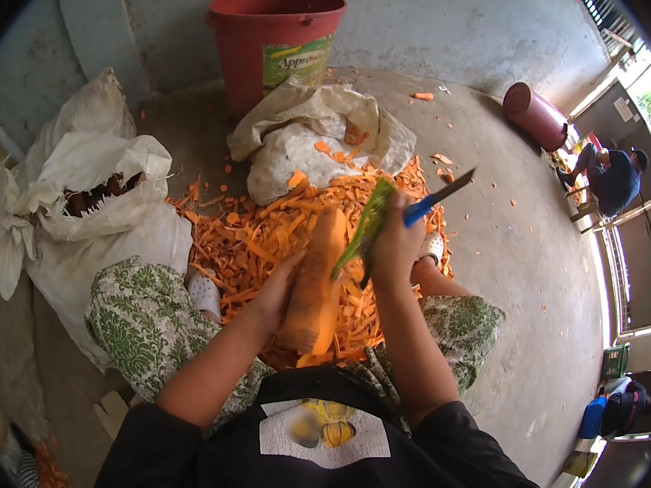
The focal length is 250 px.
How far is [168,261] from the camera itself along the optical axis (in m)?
0.53

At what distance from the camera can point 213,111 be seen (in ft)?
2.88

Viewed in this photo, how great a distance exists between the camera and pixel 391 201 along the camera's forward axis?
0.869 ft

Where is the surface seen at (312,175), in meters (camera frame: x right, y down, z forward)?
(-0.038, -0.201, 0.721)

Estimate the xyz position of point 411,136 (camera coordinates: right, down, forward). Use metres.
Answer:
(0.300, -0.376, 0.785)

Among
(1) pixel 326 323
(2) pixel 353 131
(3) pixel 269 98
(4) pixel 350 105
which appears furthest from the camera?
(2) pixel 353 131

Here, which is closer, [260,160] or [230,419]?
[230,419]

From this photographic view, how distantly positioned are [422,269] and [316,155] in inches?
19.13

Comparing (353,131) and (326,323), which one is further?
(353,131)

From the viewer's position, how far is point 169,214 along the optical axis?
1.798 ft

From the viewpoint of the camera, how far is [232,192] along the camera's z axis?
816 mm

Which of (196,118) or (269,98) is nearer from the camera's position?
(269,98)

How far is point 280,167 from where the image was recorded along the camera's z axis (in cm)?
70.2

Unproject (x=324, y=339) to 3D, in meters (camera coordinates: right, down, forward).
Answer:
(-0.001, 0.113, 0.284)

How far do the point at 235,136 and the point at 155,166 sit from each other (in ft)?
1.79

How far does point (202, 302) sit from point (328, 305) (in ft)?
1.60

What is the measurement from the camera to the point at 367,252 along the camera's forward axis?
27.8 centimetres

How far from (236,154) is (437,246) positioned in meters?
0.77

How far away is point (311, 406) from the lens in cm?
26.0

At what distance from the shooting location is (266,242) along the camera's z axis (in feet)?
2.19

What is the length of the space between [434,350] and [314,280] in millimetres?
172

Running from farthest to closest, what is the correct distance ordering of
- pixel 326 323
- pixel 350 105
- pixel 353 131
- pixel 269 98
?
pixel 353 131 > pixel 350 105 > pixel 269 98 > pixel 326 323

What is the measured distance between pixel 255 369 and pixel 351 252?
10.74 inches
